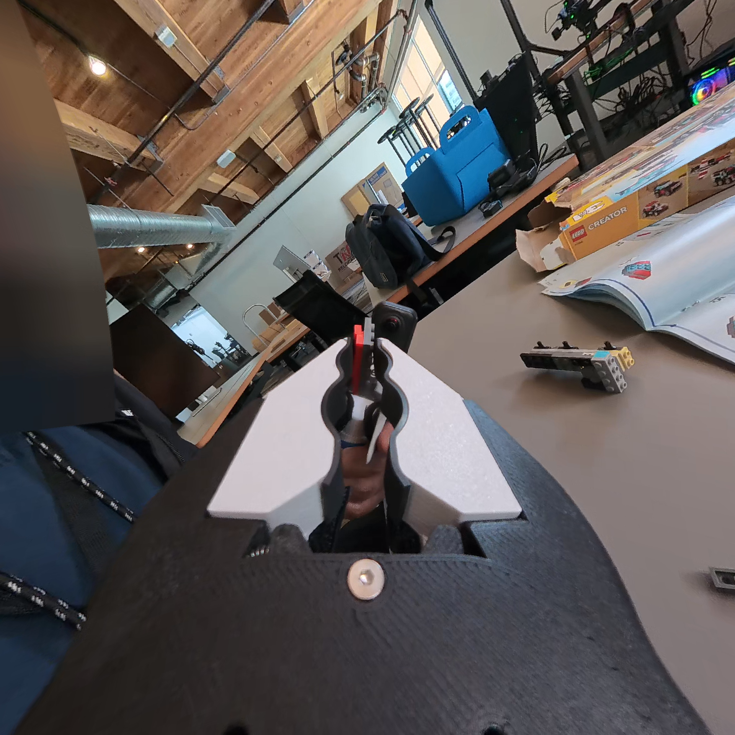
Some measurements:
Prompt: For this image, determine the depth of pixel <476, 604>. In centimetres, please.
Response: 4.8 centimetres.

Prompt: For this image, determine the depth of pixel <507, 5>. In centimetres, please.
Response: 191.1 centimetres.

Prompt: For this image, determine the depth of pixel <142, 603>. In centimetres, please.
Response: 5.0 centimetres.

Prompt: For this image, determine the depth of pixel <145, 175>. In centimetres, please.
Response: 394.9 centimetres.

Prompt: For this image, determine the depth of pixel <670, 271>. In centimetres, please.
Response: 23.8 centimetres.

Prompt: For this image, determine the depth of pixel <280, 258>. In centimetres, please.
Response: 392.0 centimetres.

